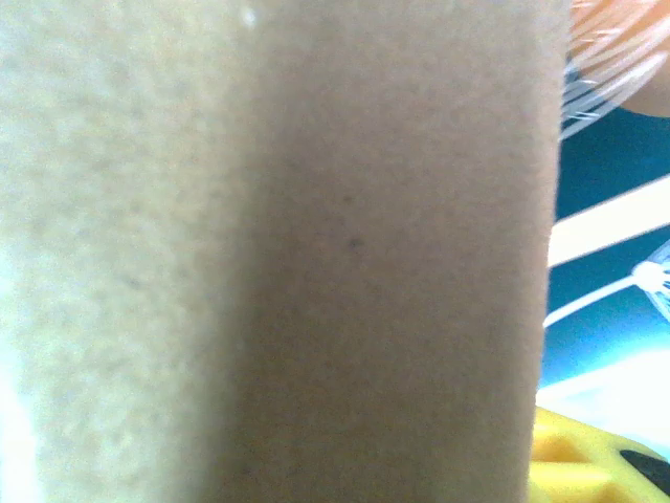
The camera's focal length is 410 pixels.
Of the spot at (611,37) and the spot at (432,436), is the latter farther from the camera?
Options: Yes | No
=> No
Please report the distance between the lens and the spot at (570,291).
Options: 265 mm | 868 mm | 480 mm
=> 480 mm
distance from camera to the spot at (572,315)?
Options: 480 mm | 932 mm | 1811 mm | 247 mm
=> 480 mm
How far is the spot at (630,284) from me, looking through this camera?
Options: 447 mm | 263 mm | 758 mm | 155 mm
=> 447 mm
If I'm looking through this camera, how far away is the spot at (575,232)?
Options: 94 mm | 276 mm | 161 mm | 475 mm
=> 475 mm
